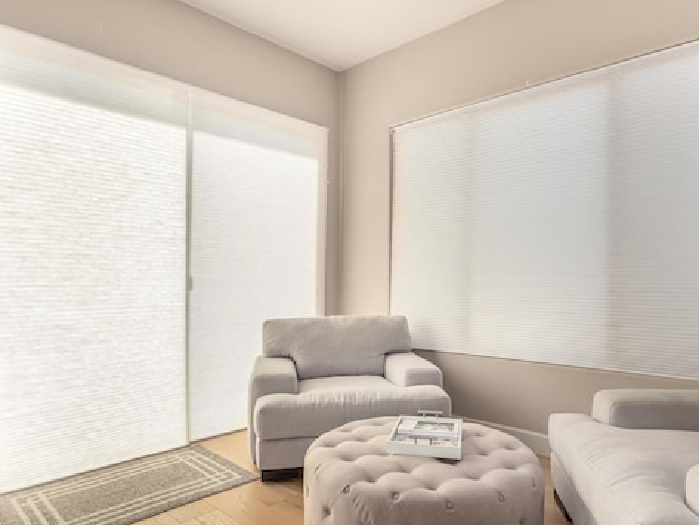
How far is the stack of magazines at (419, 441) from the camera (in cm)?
190.8
